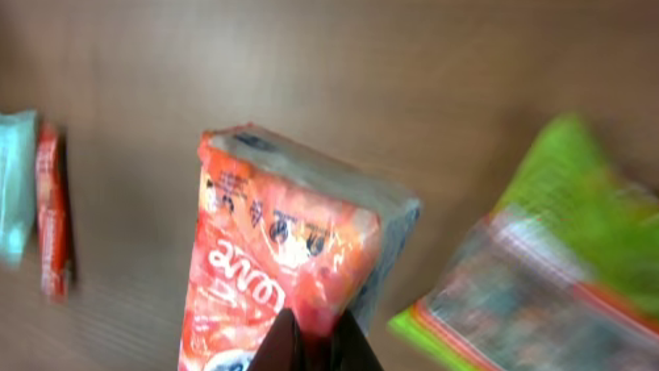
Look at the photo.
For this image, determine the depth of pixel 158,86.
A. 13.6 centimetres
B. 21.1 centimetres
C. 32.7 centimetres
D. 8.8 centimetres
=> C
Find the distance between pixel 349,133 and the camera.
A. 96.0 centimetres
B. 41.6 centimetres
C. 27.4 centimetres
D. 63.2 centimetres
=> C
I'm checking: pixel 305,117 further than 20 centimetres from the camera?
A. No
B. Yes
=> B
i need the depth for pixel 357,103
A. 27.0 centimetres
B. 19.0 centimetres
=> A
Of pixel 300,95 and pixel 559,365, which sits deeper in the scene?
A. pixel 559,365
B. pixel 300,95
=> B
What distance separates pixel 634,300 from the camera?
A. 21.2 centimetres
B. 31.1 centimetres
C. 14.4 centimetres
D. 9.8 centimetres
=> A
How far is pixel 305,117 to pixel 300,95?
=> 1.5 centimetres
